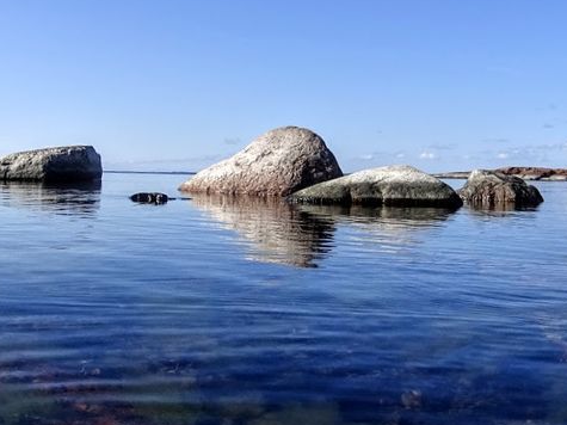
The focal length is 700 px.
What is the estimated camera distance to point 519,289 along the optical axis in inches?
345

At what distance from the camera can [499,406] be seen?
176 inches

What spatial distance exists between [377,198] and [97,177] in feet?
85.7

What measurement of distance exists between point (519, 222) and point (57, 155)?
28606 millimetres

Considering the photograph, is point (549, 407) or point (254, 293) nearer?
point (549, 407)

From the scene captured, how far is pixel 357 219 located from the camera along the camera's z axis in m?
19.4

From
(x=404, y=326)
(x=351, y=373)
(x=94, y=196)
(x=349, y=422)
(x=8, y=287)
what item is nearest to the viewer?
(x=349, y=422)

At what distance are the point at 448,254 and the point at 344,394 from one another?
302 inches

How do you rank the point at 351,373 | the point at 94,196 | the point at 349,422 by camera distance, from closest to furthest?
1. the point at 349,422
2. the point at 351,373
3. the point at 94,196

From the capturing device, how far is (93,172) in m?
44.4

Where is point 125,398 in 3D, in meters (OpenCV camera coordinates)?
(-1.00, 1.17, 4.51)

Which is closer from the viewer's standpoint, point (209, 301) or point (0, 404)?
point (0, 404)

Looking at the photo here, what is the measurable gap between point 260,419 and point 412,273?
19.3 feet

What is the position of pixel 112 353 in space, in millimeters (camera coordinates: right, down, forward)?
(-1329, 1093, 5501)

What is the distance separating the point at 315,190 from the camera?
87.1 feet

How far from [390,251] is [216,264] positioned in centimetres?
343

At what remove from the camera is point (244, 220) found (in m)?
18.3

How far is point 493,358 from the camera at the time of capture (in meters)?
5.57

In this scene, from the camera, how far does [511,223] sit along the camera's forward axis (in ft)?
61.7

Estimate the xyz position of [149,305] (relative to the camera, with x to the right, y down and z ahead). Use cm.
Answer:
(-140, 96, 736)

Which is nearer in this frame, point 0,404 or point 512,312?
point 0,404

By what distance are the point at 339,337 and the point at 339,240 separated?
770cm

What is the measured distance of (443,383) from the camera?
4.88 m
